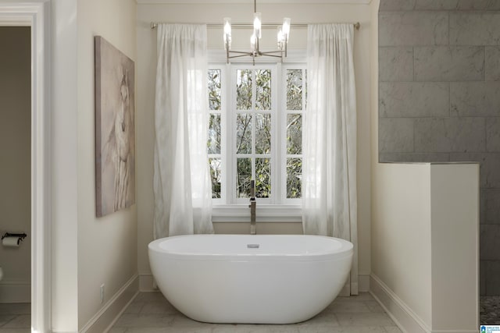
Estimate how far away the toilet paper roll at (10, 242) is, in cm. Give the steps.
Edge pixels: (1, 242), (18, 242)
Real span: about 14.9 cm
Apparent span = 18 - 1 = 17 px
Focal length: about 410 px
Distance = focal length * real span / apparent span = 410 * 14.9 / 17 = 359.4 cm
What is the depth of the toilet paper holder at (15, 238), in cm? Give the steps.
Edge pixels: (1, 236), (26, 237)
Real span: about 22.1 cm
Apparent span = sqrt((26 - 1)^2 + (237 - 236)^2) = 25 px
Distance = focal length * real span / apparent span = 410 * 22.1 / 25 = 362.4 cm
